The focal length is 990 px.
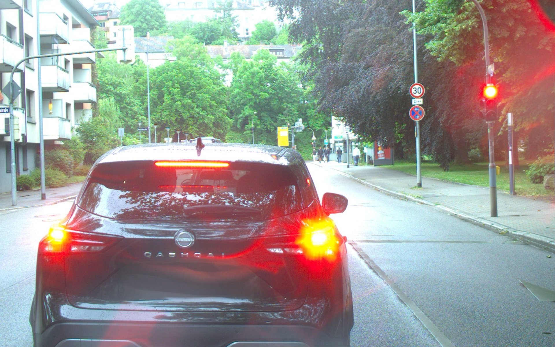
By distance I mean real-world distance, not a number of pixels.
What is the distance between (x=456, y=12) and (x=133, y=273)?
29030 millimetres

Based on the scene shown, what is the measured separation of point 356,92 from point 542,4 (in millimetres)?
23039

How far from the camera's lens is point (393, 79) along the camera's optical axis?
50.5m

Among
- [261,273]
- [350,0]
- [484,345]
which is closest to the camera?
[261,273]

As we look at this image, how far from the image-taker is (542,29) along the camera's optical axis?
32694 millimetres

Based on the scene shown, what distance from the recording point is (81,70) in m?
64.7

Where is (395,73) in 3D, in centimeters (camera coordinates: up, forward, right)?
(486, 5033, 609)

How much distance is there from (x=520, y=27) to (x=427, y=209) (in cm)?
1099

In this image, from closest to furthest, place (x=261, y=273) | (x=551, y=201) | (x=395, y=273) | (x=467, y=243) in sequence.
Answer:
(x=261, y=273), (x=395, y=273), (x=467, y=243), (x=551, y=201)

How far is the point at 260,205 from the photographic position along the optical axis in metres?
5.12

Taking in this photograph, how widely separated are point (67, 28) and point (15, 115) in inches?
592

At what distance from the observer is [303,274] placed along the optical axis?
5.16 meters

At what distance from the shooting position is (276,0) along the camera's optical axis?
64072 mm

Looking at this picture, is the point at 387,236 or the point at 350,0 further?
the point at 350,0

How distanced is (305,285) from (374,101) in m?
49.7

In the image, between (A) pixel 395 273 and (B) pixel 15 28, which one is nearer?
(A) pixel 395 273

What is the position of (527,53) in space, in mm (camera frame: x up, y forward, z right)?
(4170, 35709, 9069)

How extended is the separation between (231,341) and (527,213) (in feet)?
65.3

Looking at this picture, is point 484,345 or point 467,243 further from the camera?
point 467,243

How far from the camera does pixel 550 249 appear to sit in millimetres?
16583

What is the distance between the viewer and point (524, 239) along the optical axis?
60.7 ft

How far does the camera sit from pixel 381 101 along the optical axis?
5805cm

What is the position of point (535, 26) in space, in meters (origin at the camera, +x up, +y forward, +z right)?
(4.73, 32.88, 8.63)
